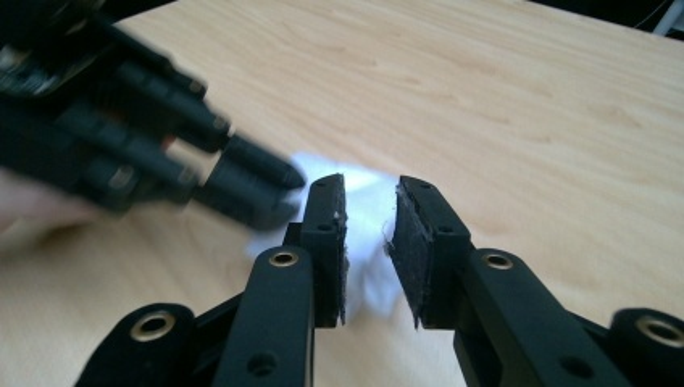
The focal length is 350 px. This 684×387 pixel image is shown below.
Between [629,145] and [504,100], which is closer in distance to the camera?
[629,145]

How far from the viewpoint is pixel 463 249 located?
0.248 feet

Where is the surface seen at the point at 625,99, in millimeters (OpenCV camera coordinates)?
(239, -79, 293)

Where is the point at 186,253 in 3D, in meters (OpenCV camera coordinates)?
(-0.090, 0.036, 0.204)

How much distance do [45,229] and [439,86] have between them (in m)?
0.310

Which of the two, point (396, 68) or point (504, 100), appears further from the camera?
point (396, 68)

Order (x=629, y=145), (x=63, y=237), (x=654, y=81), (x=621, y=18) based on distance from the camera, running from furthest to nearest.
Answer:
1. (x=621, y=18)
2. (x=654, y=81)
3. (x=629, y=145)
4. (x=63, y=237)

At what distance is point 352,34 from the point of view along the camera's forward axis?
37.8 cm

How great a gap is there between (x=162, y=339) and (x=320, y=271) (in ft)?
0.110

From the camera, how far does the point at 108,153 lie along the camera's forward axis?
128mm

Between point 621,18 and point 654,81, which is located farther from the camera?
point 621,18

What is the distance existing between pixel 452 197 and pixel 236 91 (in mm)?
209

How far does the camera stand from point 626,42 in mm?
355

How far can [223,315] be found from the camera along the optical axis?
0.065 m

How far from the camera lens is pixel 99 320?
17.9 cm

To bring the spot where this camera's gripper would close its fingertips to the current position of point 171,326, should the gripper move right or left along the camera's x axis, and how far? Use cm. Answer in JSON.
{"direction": "left", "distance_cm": 3.7}

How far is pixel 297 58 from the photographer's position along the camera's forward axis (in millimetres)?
347

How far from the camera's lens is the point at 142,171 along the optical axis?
0.432 ft

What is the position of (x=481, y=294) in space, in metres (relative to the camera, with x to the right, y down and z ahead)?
(0.026, 0.019, 0.065)

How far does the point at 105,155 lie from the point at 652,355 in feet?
0.518

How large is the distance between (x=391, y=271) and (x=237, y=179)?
0.309 feet

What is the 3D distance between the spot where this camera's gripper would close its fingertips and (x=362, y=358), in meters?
0.088

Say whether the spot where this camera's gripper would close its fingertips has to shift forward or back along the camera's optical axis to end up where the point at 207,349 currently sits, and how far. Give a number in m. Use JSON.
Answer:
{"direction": "back", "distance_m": 0.050}

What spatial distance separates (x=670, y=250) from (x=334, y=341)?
196mm

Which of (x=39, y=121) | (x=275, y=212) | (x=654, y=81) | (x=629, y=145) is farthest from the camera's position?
(x=654, y=81)

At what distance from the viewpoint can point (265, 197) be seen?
0.528 ft

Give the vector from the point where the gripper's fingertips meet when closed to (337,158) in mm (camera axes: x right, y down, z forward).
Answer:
(-11, -31, 140)
